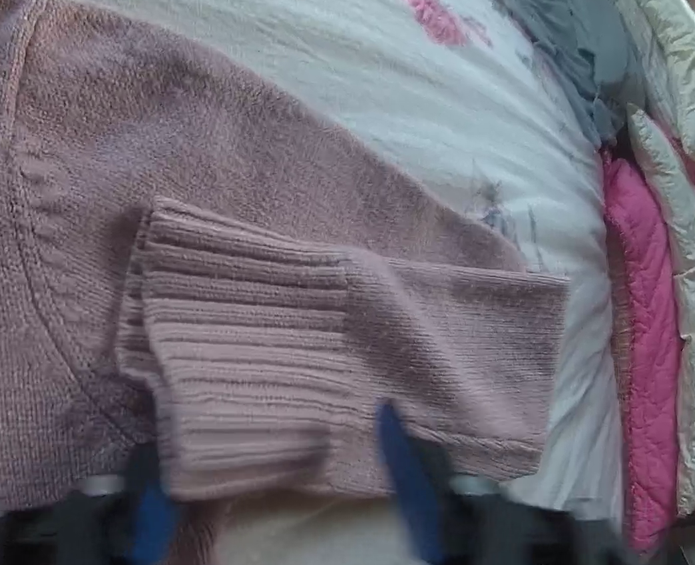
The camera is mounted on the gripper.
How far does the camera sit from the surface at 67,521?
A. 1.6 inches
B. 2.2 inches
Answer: B
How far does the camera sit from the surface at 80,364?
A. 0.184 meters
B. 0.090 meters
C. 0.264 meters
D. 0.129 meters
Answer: B
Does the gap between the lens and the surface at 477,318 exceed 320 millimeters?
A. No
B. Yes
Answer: A
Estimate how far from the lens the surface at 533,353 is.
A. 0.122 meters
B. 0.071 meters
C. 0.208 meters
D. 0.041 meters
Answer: C
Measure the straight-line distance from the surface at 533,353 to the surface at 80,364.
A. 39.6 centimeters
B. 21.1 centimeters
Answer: B
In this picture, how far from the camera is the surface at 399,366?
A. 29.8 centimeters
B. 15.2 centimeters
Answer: B
